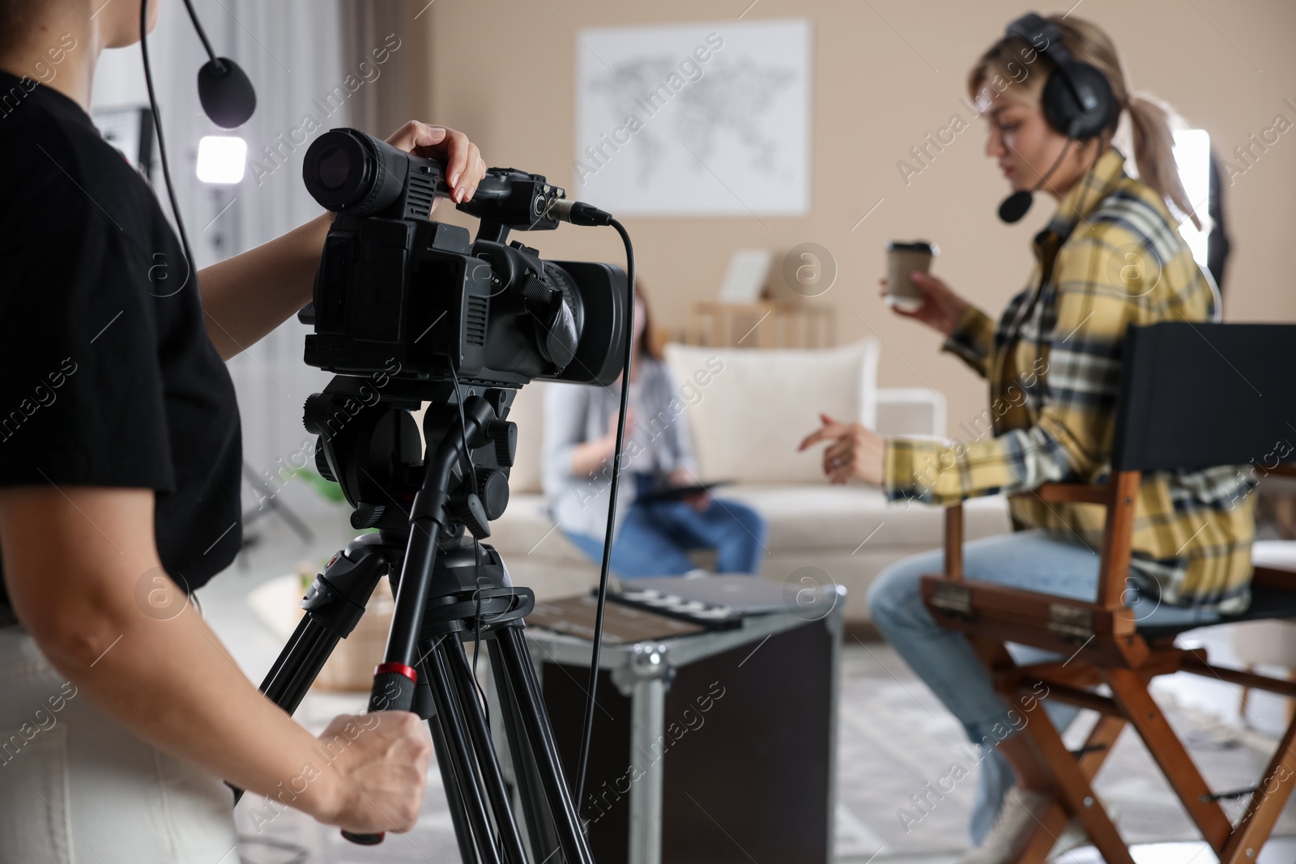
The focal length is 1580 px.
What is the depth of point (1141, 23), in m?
5.178
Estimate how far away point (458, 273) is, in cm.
136.2
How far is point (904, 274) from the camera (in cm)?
236.8
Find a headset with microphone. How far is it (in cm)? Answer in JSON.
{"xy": [1062, 100], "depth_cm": 217.7}
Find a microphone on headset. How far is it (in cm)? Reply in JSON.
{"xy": [1028, 196], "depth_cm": 227.5}
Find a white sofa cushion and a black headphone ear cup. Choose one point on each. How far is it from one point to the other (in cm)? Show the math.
White sofa cushion: at (773, 407), depth ≈ 386.1 cm
Black headphone ear cup: at (1072, 106), depth ≈ 217.3 cm
Offset in the image plane ≈ 47.6 cm
Depth offset = 386.1 - 217.3 = 168.8 cm
Distance = √(offset in the image plane² + depth offset²) = √(47.6² + 168.8²) = 175.4 cm
